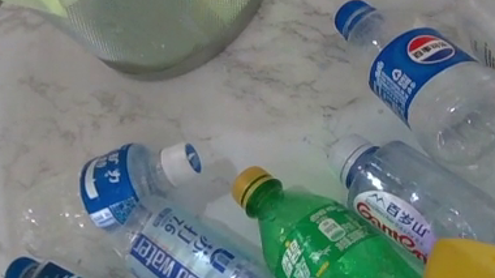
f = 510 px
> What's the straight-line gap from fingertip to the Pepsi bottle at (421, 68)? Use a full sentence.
From the end effector fingertips to the Pepsi bottle at (421, 68) it is 10.4 inches.
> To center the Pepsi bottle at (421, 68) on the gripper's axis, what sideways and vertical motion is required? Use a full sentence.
The sideways and vertical offset from the gripper's axis to the Pepsi bottle at (421, 68) is 5.8 inches to the right and 2.3 inches down.
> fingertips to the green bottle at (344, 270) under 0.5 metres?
Yes.
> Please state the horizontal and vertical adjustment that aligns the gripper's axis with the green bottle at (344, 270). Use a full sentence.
Aligning the claw with the green bottle at (344, 270) in the gripper frame takes 3.5 inches to the right and 5.6 inches down.
